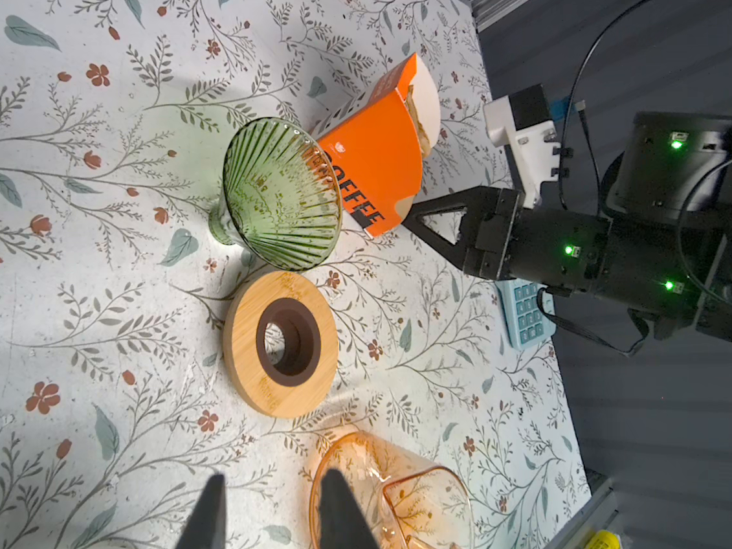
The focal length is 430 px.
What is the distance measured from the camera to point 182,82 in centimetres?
31.5

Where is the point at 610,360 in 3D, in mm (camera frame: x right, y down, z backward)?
(342, 115, -735)

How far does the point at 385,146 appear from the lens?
0.353 metres

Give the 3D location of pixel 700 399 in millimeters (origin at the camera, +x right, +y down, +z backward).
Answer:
(415, 146, -674)

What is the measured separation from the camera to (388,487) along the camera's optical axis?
29.1cm

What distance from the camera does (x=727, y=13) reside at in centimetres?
62.3

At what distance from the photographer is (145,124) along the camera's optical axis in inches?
11.25

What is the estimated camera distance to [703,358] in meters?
0.669

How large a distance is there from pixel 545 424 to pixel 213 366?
1.603 feet

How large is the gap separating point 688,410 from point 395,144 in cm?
57.2

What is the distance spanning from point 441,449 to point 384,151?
285mm

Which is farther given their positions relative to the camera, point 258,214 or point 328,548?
point 258,214

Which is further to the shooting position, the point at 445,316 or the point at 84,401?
the point at 445,316

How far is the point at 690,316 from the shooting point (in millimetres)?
337

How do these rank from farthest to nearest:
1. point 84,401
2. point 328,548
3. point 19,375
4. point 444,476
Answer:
1. point 444,476
2. point 84,401
3. point 19,375
4. point 328,548

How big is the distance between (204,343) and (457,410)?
0.304m

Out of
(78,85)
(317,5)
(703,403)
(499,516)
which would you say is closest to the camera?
(78,85)

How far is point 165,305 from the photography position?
27.7cm

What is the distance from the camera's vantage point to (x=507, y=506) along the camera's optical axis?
21.20 inches

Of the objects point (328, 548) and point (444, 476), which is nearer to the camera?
point (328, 548)

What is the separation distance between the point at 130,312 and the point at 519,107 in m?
0.331

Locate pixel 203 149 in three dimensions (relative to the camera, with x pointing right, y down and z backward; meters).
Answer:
(-0.127, -0.092, -0.319)

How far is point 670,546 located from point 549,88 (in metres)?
0.631
